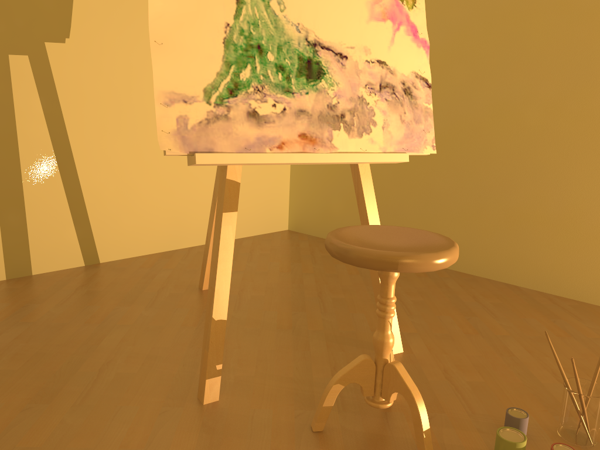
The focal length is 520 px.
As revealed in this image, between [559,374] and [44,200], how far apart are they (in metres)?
2.46

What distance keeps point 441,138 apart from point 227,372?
6.42 feet

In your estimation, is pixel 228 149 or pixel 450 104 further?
pixel 450 104

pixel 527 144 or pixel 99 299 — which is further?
pixel 527 144

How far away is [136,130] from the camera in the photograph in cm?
297

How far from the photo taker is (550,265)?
8.87 feet

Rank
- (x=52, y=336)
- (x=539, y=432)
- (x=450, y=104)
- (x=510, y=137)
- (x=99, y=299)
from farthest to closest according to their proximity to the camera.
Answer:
1. (x=450, y=104)
2. (x=510, y=137)
3. (x=99, y=299)
4. (x=52, y=336)
5. (x=539, y=432)

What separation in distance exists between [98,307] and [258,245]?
1380mm

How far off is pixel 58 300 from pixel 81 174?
754 millimetres

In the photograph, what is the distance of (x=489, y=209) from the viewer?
2894 millimetres

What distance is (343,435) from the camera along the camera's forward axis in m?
1.43

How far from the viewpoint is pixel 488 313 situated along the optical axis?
2.40 meters

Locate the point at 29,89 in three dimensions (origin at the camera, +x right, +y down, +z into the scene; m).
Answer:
(-1.31, -0.66, 2.53)

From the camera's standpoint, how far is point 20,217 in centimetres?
259

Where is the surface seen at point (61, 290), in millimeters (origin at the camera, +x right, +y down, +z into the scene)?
(-1137, 311, 2475)

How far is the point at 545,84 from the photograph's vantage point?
2.62 meters

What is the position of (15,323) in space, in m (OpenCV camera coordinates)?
(-1.13, 0.39, 2.07)

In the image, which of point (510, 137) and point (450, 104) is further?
point (450, 104)

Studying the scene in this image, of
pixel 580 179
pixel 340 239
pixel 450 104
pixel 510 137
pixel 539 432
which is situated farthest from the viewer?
pixel 450 104

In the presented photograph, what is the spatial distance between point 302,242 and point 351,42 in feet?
6.56

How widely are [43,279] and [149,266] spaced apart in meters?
0.54

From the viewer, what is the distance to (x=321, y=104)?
5.55ft

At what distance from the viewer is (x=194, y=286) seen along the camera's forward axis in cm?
261
